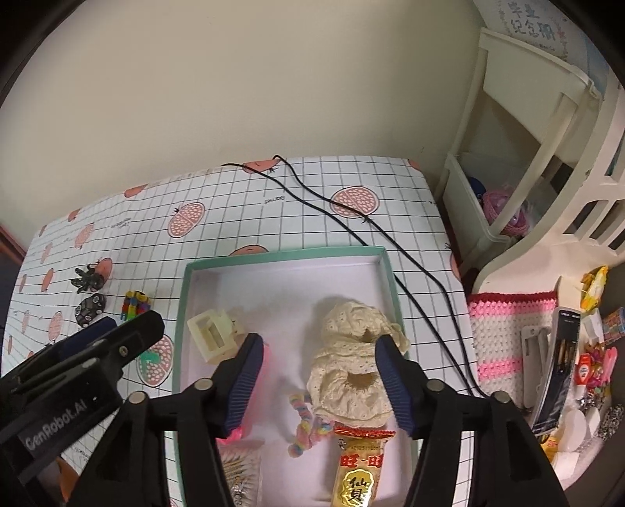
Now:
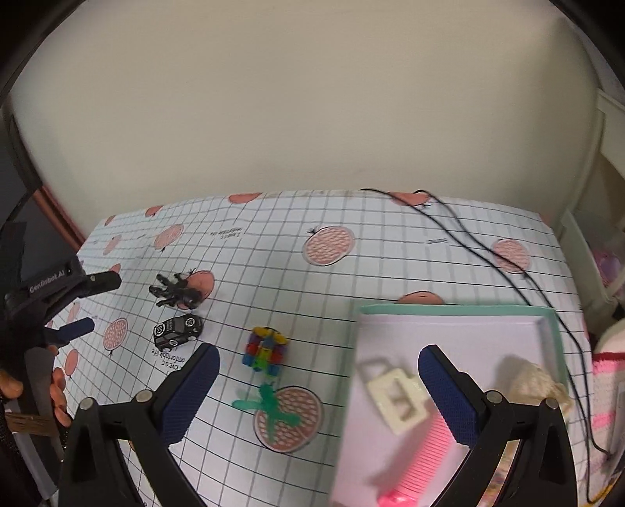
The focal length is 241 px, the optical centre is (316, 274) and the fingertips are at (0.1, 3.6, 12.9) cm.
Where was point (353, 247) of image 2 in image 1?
[202, 217]
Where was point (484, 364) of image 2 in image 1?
[302, 305]
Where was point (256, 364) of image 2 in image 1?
[127, 318]
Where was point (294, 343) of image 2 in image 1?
[157, 301]
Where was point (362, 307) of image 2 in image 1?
[191, 264]
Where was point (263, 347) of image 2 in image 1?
[130, 305]
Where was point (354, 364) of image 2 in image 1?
[185, 310]
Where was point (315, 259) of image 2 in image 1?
[174, 232]
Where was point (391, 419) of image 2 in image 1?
[203, 350]
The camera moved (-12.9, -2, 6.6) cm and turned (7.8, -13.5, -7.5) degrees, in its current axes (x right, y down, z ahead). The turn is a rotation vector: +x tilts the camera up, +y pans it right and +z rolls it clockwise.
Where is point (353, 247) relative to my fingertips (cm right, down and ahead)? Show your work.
In image 1: (202, 217)
Lens distortion: too large to triangulate
Estimated depth ≈ 30.8 cm
Right of the camera = (x − centre x) × depth ÷ focal length = (353 − 316) × 30.8 ÷ 241 = 4.7 cm
Down from the camera = (y − centre y) × depth ÷ focal length = (247 − 274) × 30.8 ÷ 241 = -3.5 cm
From the fingertips = (right, down, depth) − fingertips = (4.7, -3.5, 30.8) − (0.1, 3.6, 12.9) = (4.6, -7.1, 17.9) cm
Would closing now pinch that exact spot? no
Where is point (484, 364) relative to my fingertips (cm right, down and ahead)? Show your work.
In image 1: (302, 305)
Lens distortion: too large to triangulate
Estimated depth ≈ 18.4 cm
Right of the camera ≈ 16.7 cm
Down from the camera ≈ 8.9 cm
From the fingertips = (right, down, depth) − fingertips = (16.7, 8.9, 18.4) − (0.1, 3.6, 12.9) = (16.6, 5.3, 5.5) cm
Would closing now pinch that exact spot? no
